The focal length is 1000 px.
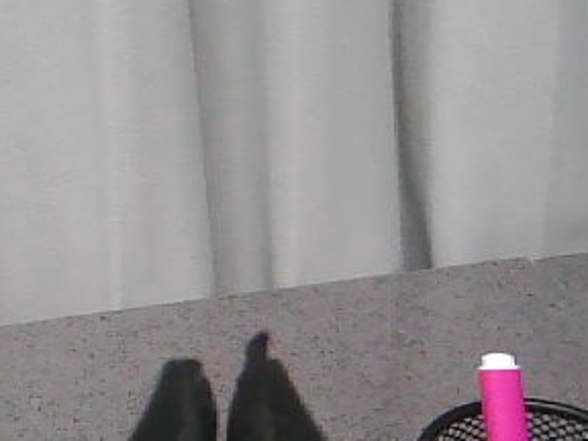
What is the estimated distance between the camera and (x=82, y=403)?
1.829 ft

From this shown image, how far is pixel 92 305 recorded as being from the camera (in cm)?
65.7

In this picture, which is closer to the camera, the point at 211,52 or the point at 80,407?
the point at 80,407

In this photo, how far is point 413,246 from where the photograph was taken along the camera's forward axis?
0.729 meters

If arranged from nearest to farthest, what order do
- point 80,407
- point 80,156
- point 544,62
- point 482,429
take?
point 482,429, point 80,407, point 80,156, point 544,62

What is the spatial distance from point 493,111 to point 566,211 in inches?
3.94

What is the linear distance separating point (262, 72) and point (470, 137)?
15.4 cm

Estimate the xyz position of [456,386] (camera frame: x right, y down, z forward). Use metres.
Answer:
(0.090, 0.092, 0.580)

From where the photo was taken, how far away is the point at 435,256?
2.377 ft

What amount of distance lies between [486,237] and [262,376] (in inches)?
24.63

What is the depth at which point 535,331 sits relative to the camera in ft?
2.090

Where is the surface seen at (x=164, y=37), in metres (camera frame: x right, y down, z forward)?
(-0.076, -0.107, 0.582)

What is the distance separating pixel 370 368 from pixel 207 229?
0.458 feet

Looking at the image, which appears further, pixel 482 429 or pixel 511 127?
pixel 511 127

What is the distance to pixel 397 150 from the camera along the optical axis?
699mm

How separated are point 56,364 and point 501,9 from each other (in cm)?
35.3

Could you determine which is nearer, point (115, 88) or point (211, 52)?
point (115, 88)

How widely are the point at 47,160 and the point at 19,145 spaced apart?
0.020 m

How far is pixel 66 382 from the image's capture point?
575 mm

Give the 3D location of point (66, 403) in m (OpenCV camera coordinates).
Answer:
(-0.126, 0.100, 0.557)

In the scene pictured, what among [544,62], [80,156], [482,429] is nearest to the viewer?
[482,429]

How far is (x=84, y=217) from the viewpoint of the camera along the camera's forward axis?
0.633m

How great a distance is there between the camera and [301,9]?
0.596 metres
